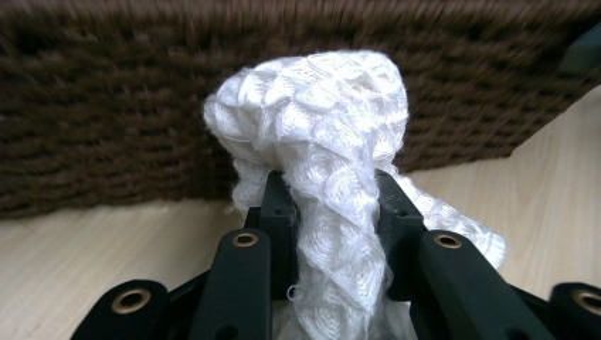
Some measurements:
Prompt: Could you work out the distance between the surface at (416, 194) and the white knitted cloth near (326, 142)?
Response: Around 0.043 m.

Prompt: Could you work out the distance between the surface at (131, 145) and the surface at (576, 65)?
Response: Around 0.196 m.

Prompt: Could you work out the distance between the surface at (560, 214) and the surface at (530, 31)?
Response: Around 0.149 m.

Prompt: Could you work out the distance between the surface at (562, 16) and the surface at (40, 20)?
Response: Around 0.183 m.

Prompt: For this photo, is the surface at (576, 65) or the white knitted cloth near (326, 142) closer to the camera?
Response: The white knitted cloth near (326, 142).

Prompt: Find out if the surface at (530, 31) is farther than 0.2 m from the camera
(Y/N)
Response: N.

